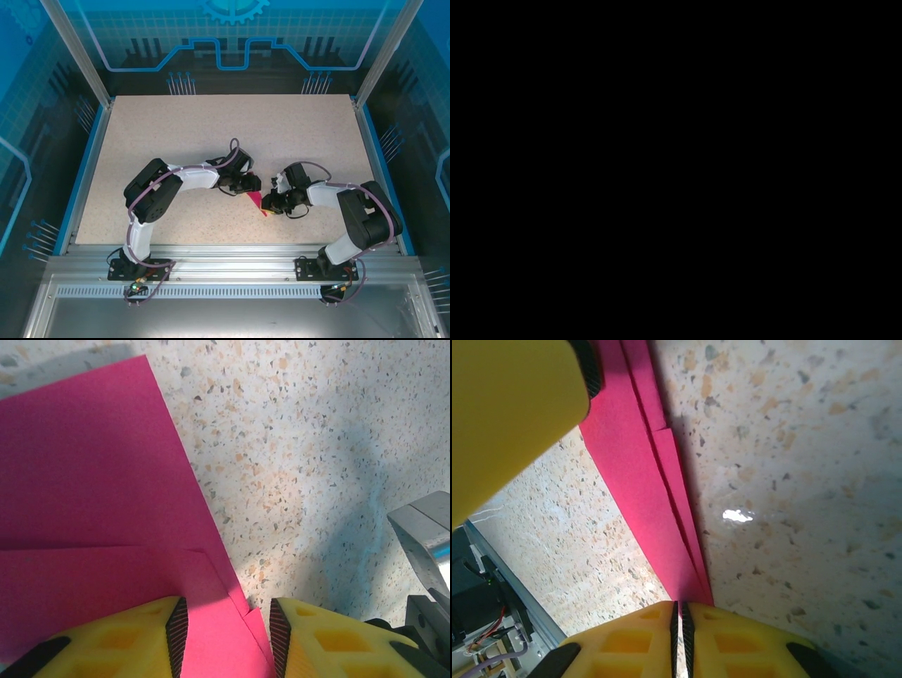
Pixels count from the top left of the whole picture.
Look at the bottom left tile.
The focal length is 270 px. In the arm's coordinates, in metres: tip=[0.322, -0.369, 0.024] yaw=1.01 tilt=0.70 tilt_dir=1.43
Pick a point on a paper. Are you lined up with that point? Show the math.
Paper: pixel (92, 480)
Going straight down, the gripper lands at: (212, 598)
Gap right in the picture ≈ -0.037 m
Gap up in the picture ≈ 0.045 m
Picture right, in the arm's axes = (cos(yaw), sin(yaw)) = (cos(1.01), sin(1.01)) = (0.532, 0.847)
Picture up, in the arm's axes = (-sin(yaw), cos(yaw)) = (-0.847, 0.532)
Move = gap right * picture right + gap up * picture up = -0.037 * (0.532, 0.847) + 0.045 * (-0.847, 0.532) = (-0.058, -0.007) m
New position = tip + move = (0.322, -0.369) + (-0.058, -0.007) = (0.264, -0.376) m
Length of the move = sqrt((-0.058)^2 + (-0.007)^2) = 0.058 m
Lined up (within 0.02 m)? 0.058 >= 0.02, so no
